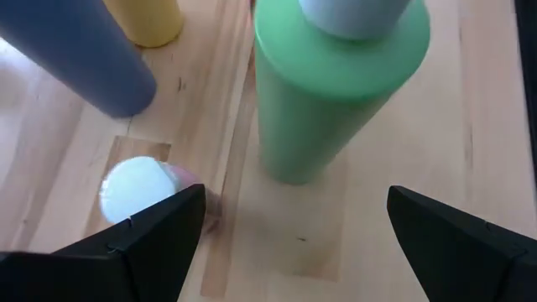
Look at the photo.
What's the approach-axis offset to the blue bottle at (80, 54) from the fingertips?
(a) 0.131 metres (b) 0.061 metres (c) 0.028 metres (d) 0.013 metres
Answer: b
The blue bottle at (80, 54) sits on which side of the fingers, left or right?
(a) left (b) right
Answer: a
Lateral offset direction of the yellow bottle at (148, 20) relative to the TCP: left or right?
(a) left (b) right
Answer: a
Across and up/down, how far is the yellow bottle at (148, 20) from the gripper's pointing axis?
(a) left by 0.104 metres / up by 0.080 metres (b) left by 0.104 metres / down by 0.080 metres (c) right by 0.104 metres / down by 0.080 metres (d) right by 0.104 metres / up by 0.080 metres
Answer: a
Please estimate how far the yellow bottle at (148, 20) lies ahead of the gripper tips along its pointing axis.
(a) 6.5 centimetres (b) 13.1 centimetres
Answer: b
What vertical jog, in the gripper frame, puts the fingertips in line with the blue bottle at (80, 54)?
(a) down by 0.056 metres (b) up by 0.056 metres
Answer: b
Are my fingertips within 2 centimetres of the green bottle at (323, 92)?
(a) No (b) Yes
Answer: a
